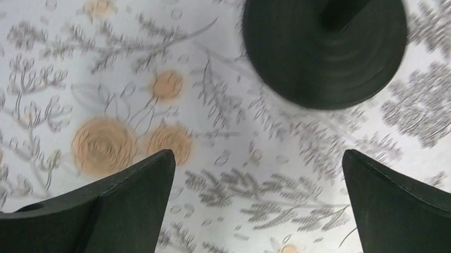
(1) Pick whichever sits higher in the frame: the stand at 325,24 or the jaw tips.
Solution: The stand at 325,24 is higher in the frame.
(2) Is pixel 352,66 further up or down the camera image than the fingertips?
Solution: Pixel 352,66 is further up in the camera image.
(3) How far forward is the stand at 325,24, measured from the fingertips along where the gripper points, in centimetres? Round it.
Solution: The stand at 325,24: 7 centimetres.
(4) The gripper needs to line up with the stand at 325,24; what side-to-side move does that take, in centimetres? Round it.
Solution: Roughly 4 centimetres right for the stand at 325,24.
